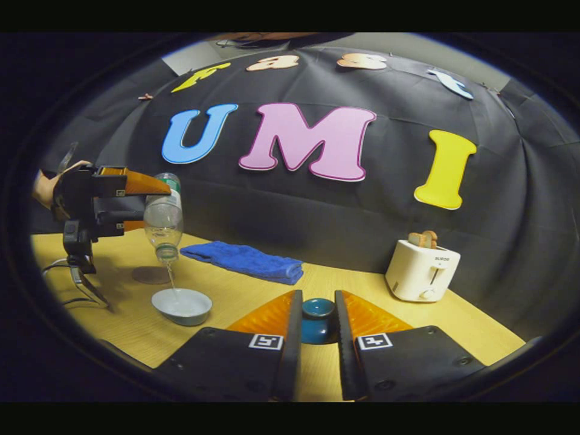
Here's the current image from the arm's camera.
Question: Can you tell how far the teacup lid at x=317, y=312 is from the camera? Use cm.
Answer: 11.1 centimeters

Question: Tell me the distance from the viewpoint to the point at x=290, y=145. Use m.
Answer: 0.482 meters

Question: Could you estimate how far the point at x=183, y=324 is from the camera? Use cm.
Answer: 16.0 centimeters

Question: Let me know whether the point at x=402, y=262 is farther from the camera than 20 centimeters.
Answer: yes

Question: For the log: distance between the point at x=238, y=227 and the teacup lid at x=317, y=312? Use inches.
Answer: 19.5 inches

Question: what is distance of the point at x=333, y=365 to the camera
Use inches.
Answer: 5.4 inches

